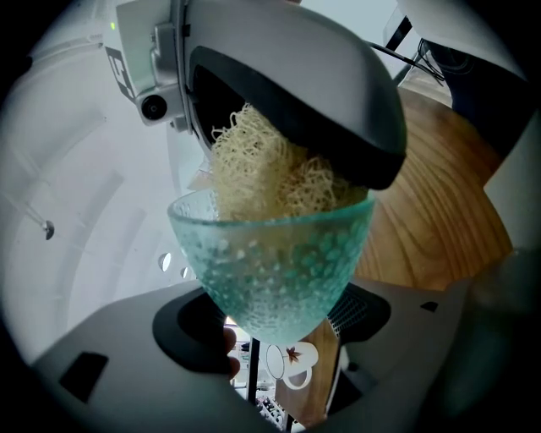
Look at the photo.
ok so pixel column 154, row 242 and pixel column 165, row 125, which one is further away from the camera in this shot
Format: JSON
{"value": "pixel column 154, row 242"}
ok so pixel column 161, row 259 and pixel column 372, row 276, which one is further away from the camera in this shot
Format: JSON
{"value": "pixel column 161, row 259"}
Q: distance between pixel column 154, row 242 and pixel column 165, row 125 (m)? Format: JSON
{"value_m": 3.58}
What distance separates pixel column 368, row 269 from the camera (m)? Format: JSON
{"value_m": 0.19}
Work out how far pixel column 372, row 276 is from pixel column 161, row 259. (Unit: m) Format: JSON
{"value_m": 4.16}
